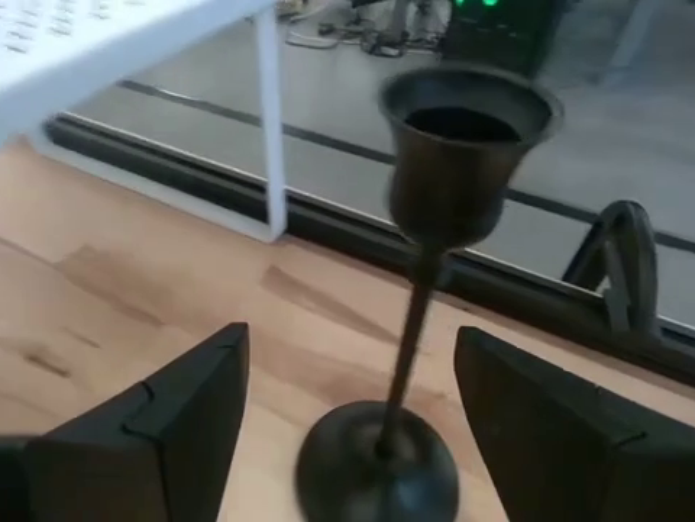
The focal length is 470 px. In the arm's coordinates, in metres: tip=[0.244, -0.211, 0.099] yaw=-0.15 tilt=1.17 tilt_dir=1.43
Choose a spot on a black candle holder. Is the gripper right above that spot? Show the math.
Black candle holder: pixel (419, 276)
Going straight down, the gripper lands at: (336, 512)
Offset right in the picture ≈ 0.017 m
Offset up in the picture ≈ 0.017 m
Picture right, in the arm's axes = (cos(yaw), sin(yaw)) = (cos(-0.15), sin(-0.15)) = (0.989, -0.149)
Picture up, in the arm's axes = (-sin(yaw), cos(yaw)) = (0.149, 0.989)
Move = offset right × picture right + offset up × picture up = 0.017 × (0.989, -0.149) + 0.017 × (0.149, 0.989) = (0.019, 0.014) m
Target = tip + move = (0.244, -0.211) + (0.019, 0.014) = (0.263, -0.197) m
Length of the move = √(0.019² + 0.014²) = 0.024 m
Lined up (within 0.02 m)? 0.024 ≥ 0.02, so no
